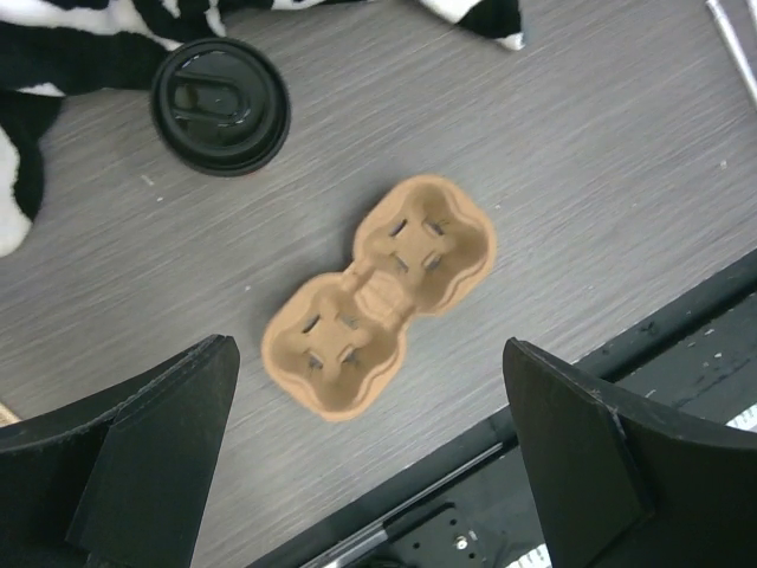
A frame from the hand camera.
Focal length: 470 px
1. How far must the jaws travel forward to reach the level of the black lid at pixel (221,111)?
19.1cm.
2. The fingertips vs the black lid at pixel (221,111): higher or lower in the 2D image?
Lower.
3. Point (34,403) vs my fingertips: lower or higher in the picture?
Lower.
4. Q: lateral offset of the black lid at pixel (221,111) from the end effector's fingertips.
Left 9.5cm.
